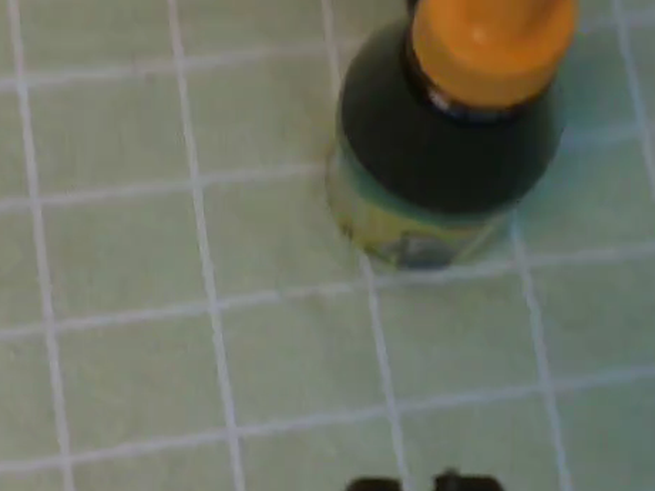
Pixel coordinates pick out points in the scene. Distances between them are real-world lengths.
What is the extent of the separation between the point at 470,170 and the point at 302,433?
0.395 feet

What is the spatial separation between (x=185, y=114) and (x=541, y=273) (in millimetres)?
120

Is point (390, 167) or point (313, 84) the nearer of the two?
point (390, 167)

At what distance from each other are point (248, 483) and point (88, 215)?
0.305ft

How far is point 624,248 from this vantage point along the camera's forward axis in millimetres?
394

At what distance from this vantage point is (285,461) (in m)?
0.376

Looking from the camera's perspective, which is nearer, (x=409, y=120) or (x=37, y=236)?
(x=409, y=120)

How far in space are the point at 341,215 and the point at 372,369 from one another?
1.87 inches

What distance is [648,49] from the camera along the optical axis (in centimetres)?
41.0

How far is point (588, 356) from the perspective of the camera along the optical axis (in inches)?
15.20

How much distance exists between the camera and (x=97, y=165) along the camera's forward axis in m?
0.393

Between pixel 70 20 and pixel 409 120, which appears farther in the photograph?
pixel 70 20

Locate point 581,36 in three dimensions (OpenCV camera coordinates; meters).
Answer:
(0.082, -0.067, 0.410)

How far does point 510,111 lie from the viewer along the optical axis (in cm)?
27.2

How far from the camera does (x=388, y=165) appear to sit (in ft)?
0.974

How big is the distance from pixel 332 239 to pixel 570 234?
7.4 centimetres

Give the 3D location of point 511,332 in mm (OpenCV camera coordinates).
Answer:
(56, 26, 387)

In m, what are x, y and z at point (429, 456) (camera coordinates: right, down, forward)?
(0.030, 0.062, 0.378)

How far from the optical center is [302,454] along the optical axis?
1.235 feet

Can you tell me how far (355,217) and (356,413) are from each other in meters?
0.063

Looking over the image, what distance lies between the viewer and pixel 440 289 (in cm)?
38.9
